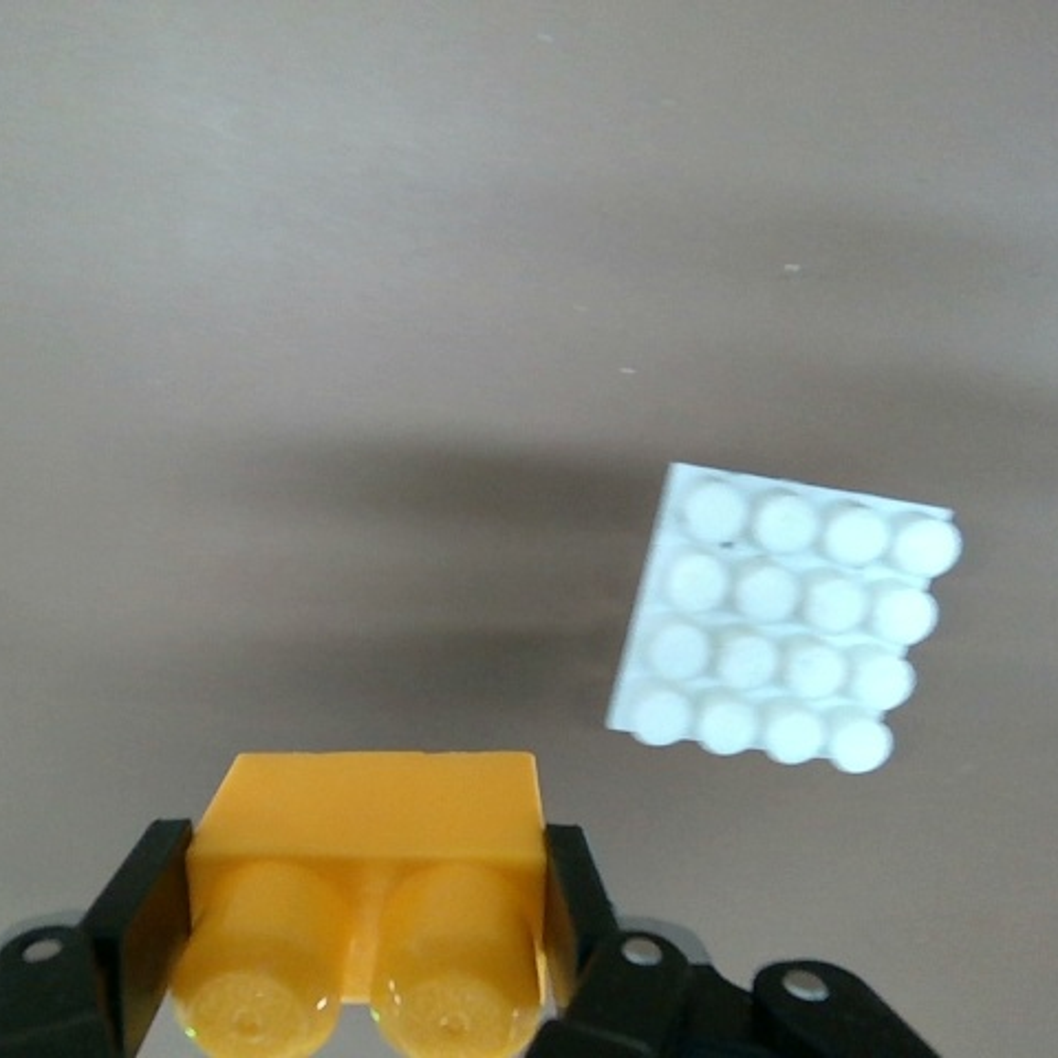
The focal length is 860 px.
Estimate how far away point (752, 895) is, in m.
0.434
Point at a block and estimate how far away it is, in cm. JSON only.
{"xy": [783, 605], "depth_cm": 36.7}
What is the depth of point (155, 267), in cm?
34.2
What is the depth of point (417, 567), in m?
0.380
